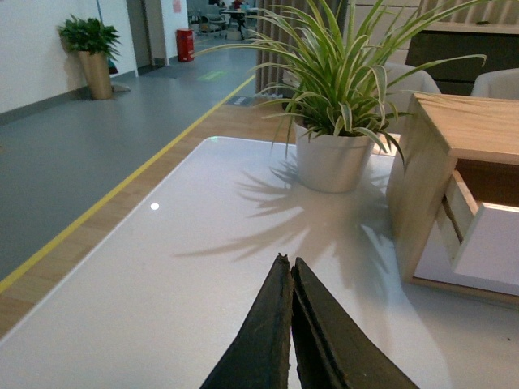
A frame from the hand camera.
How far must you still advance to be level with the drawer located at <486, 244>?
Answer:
15.3 centimetres.
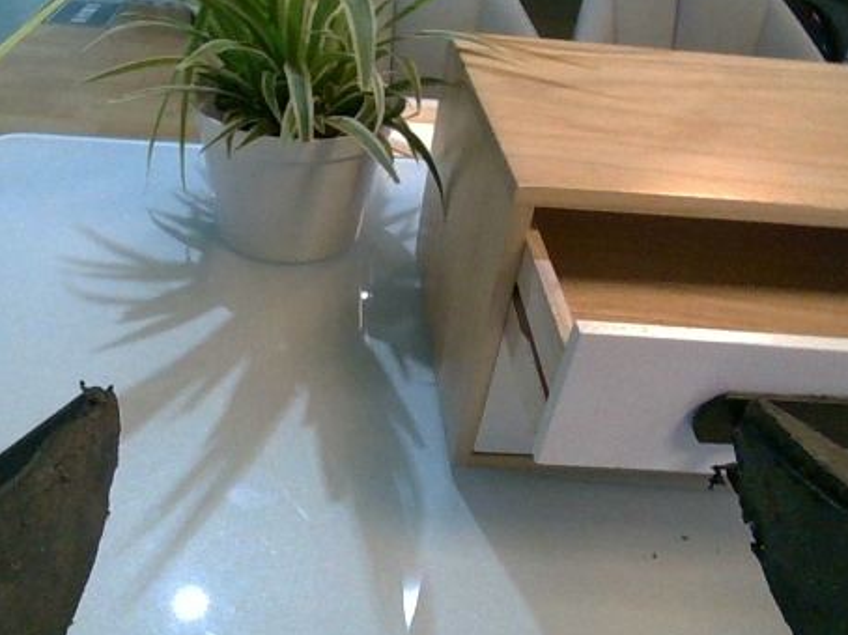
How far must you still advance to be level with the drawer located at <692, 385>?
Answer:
16.6 centimetres.
